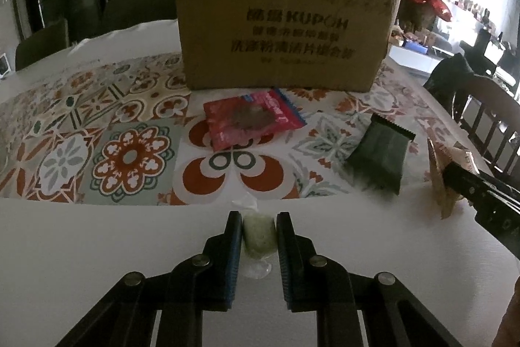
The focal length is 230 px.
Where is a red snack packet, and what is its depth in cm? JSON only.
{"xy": [252, 120], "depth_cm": 18.4}
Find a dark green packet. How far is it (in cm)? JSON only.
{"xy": [380, 152], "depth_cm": 17.4}
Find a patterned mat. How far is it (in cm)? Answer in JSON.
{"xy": [78, 147], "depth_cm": 17.9}
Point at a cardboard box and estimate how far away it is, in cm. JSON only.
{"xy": [283, 29], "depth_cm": 19.2}
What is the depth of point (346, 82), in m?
0.25
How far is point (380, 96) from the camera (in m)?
0.26
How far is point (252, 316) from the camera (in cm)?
10.2
